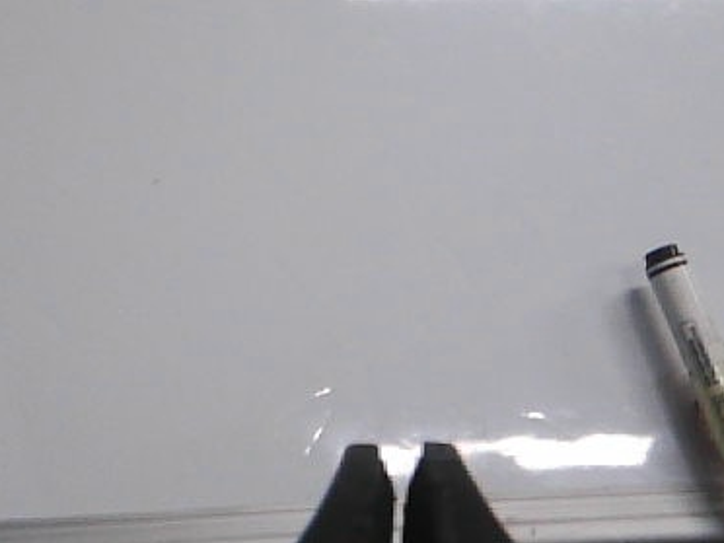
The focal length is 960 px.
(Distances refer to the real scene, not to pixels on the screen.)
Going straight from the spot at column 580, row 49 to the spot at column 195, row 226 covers 17.2 cm.
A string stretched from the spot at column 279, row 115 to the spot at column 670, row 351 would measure 17.4 cm.
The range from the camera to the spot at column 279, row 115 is 37.1 cm.
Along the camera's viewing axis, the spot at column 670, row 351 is 35.8 cm out.
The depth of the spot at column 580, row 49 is 39.0 cm.
